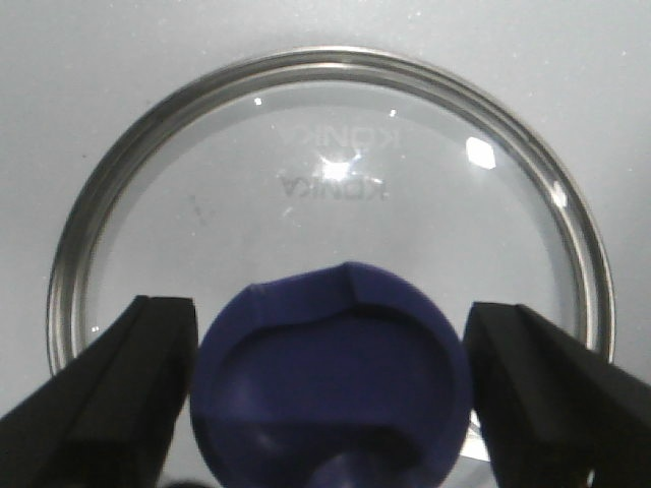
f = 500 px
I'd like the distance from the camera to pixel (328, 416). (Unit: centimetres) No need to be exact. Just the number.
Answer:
11
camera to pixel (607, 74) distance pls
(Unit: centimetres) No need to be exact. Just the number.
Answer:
16
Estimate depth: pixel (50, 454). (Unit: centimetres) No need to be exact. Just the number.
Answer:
7
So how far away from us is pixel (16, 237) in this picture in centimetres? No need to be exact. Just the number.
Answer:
17
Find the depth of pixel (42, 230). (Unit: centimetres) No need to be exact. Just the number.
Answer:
17
